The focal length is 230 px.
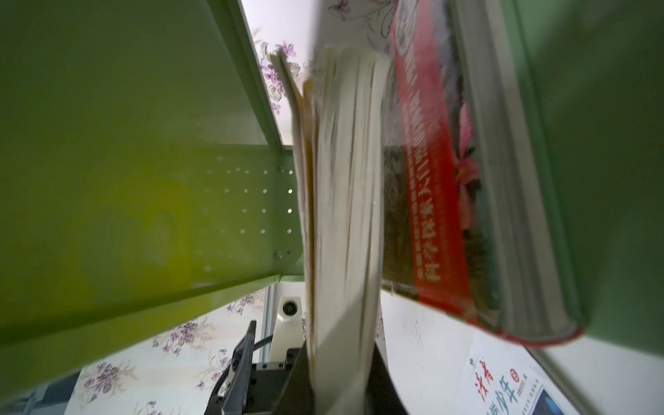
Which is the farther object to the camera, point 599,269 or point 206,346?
point 206,346

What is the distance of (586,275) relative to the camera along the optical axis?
0.073 metres

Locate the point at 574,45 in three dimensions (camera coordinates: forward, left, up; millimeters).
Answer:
(76, -78, 49)

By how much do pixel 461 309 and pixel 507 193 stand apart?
0.044 metres

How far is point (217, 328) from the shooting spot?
78.7 centimetres

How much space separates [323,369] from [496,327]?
0.055 metres

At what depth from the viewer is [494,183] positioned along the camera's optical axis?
0.083 metres

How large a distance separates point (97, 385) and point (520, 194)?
3.649 feet

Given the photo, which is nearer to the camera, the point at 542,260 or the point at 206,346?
the point at 542,260

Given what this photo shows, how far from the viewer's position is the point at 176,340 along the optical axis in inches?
29.99

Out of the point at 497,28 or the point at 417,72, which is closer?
the point at 497,28

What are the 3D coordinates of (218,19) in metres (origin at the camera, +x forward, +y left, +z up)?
(0.161, 0.082, 0.121)

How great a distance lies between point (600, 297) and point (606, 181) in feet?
0.106

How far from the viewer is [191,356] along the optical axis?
747 mm

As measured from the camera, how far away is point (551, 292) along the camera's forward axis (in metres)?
0.076

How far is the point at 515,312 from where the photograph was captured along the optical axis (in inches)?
2.89

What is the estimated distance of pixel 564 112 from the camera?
7.9 centimetres

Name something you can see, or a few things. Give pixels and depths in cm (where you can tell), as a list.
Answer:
- page block (345, 215)
- green nature book (431, 180): 11.3 cm
